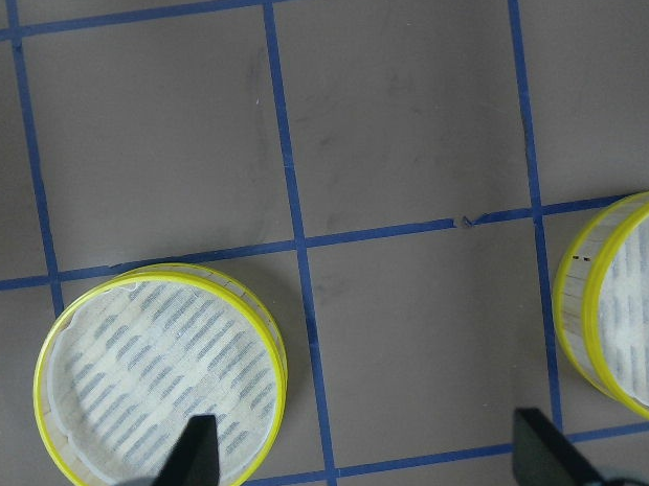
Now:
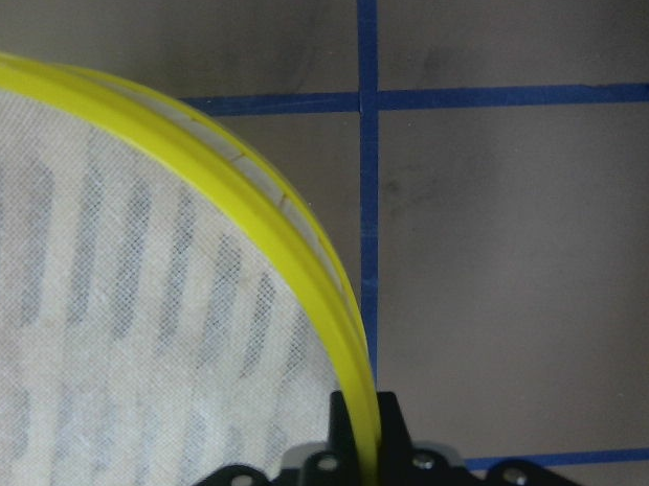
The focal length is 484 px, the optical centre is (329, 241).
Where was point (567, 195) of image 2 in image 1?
[420, 283]
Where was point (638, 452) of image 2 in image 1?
[508, 446]
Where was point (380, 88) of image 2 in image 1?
[306, 236]
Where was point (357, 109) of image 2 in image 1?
[294, 248]
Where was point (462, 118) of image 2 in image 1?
[352, 247]
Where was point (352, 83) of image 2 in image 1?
[290, 235]
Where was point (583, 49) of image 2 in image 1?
[410, 205]
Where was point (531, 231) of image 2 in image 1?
[403, 305]
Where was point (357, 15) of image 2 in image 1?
[289, 202]
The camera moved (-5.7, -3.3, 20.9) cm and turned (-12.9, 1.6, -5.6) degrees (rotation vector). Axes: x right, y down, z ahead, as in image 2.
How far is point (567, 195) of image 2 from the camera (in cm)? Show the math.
In image 1: (420, 283)
Lens distortion: small
Corrected for the turn = (420, 283) rotated by (12.9, -1.6, 5.6) degrees = (407, 182)
Disparity in x = 407 - 567 = -160 px
Pixels from centre = 407 - 329 = 78 px
Depth = (focal length × move right - pixels from centre × move ahead) / disparity = (484 × (-5.7) - 78 × 20.9) / (-160) = (-2758.8 - 1630.2) / (-160) = -4389 / (-160) = 27.4 cm
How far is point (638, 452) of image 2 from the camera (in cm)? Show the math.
In image 1: (508, 446)
Lens distortion: small
Corrected for the turn = (508, 446) rotated by (12.9, -1.6, 5.6) degrees = (467, 340)
Disparity in x = 467 - 638 = -171 px
Pixels from centre = 467 - 329 = 138 px
Depth = (focal length × move right - pixels from centre × move ahead) / disparity = (484 × (-5.7) - 138 × 20.9) / (-171) = (-2758.8 - 2884.2) / (-171) = -5643 / (-171) = 33.0 cm
